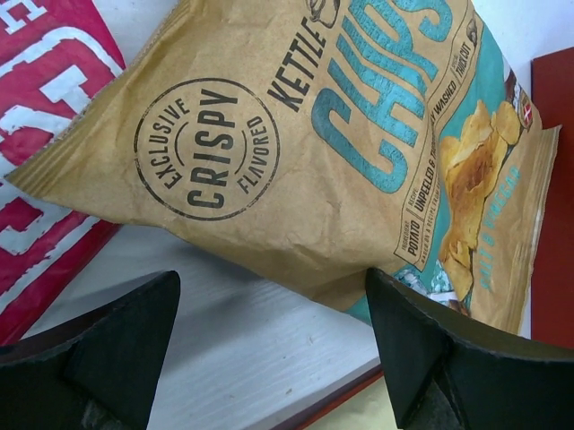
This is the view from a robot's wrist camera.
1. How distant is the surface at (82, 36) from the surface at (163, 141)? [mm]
Looks like 46 millimetres.
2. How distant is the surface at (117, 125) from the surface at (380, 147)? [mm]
Looks like 94 millimetres.
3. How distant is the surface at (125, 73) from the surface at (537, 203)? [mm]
Looks like 287 millimetres.
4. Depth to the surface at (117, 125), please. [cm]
It's 9.5 centimetres away.
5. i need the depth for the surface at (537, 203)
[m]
Roughly 0.262 metres from the viewpoint.
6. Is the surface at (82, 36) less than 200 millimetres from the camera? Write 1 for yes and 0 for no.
1
